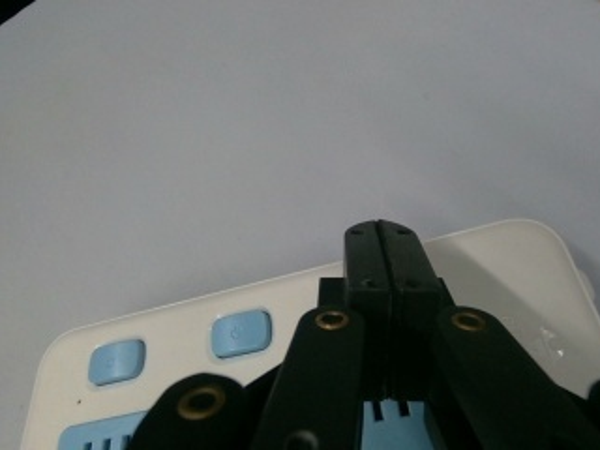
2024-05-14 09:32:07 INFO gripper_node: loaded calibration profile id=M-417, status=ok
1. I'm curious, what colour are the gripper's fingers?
Black or very dark
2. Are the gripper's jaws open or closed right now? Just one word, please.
Closed
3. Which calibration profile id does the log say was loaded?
The log says calibration profile M-417 was loaded.
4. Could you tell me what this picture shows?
A dark gripper is held over a white, round-cornered object with light blue buttons and slotted blue parts, resting on a plain grey surface.
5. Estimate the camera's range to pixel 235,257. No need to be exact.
~168 millimeters
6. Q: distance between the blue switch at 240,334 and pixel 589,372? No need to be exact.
~87 millimeters
